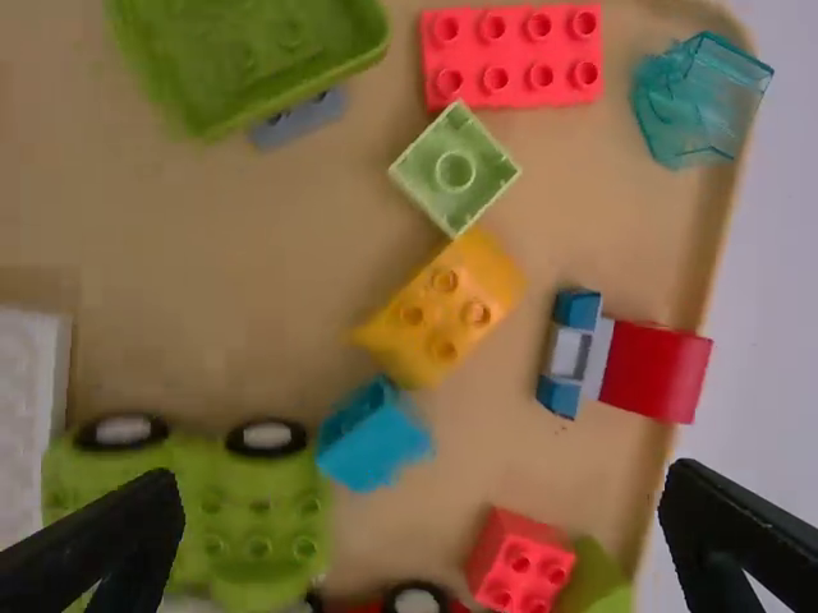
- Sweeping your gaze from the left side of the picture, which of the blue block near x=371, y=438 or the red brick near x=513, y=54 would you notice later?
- The red brick.
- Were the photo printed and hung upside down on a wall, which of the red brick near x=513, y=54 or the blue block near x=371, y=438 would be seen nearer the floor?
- The red brick.
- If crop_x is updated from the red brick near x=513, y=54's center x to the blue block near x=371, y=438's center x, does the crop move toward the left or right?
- Left.
